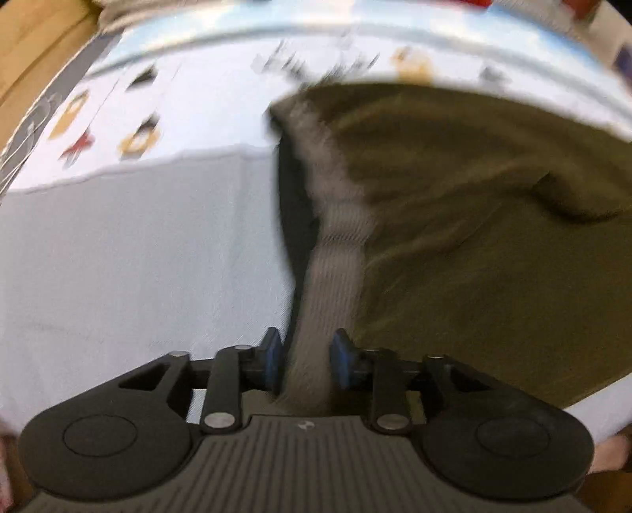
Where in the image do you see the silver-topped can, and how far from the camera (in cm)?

I can't spot any silver-topped can.

Tell me the distance between the camera and the white sheet at (138,257).

24.8cm, roughly.

Estimate depth: the surface at (109,209).

Around 27.3cm.

